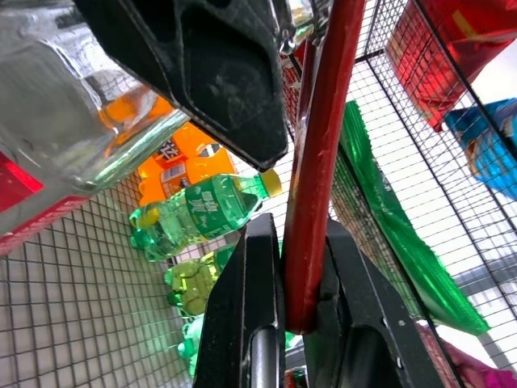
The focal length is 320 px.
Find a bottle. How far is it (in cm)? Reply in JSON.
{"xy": [212, 208], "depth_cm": 30.8}
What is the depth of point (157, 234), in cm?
31.5
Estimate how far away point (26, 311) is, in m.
0.170
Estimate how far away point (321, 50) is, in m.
0.060
